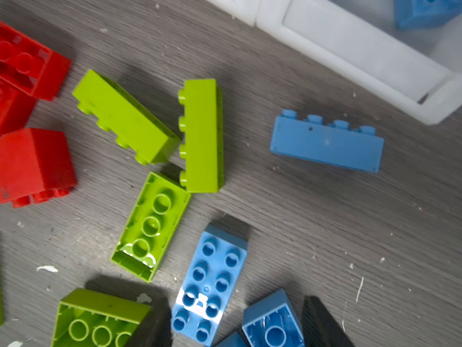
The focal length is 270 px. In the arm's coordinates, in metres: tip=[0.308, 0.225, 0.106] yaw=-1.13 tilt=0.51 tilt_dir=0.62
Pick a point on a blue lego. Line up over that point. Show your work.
Blue lego: at (220, 255)
Where the gripper would land: (249, 241)
Offset right in the picture: about -0.018 m
Offset up in the picture: about -0.006 m
Picture right, in the arm's axes = (cos(yaw), sin(yaw)) = (cos(-1.13), sin(-1.13)) = (0.427, -0.904)
Picture up, in the arm's axes = (-sin(yaw), cos(yaw)) = (0.904, 0.427)
Move = offset right * picture right + offset up * picture up = -0.018 * (0.427, -0.904) + (-0.006) * (0.904, 0.427) = (-0.013, 0.014) m
New position = tip + move = (0.308, 0.225) + (-0.013, 0.014) = (0.295, 0.239) m
Distance to move = sqrt((-0.013)^2 + 0.014^2) = 0.019 m
Already lined up (within 0.02 m)? 0.019 < 0.02, so yes
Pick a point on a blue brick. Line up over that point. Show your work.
Blue brick: at (333, 144)
Where the gripper would land: (249, 241)
Offset right in the picture: about 0.050 m
Offset up in the picture: about 0.059 m
Picture right, in the arm's axes = (cos(yaw), sin(yaw)) = (cos(-1.13), sin(-1.13)) = (0.427, -0.904)
Picture up, in the arm's axes = (-sin(yaw), cos(yaw)) = (0.904, 0.427)
Move = offset right * picture right + offset up * picture up = 0.050 * (0.427, -0.904) + 0.059 * (0.904, 0.427) = (0.075, -0.020) m
New position = tip + move = (0.308, 0.225) + (0.075, -0.020) = (0.383, 0.205) m
Distance to move = sqrt(0.075^2 + (-0.020)^2) = 0.078 m
Already lined up (within 0.02 m)? 0.078 >= 0.02, so no
